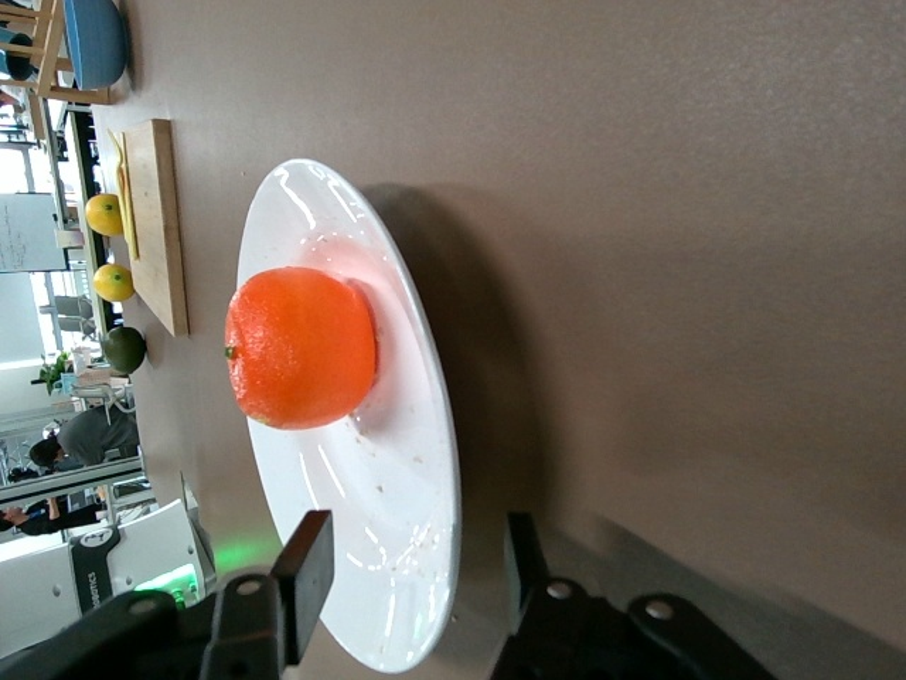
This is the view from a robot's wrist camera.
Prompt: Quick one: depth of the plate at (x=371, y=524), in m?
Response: approximately 0.278 metres

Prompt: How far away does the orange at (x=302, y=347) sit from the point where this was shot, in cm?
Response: approximately 22.0 centimetres

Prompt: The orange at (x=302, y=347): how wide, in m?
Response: approximately 0.064 metres

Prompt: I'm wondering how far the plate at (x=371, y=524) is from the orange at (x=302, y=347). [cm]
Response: approximately 10.9 centimetres

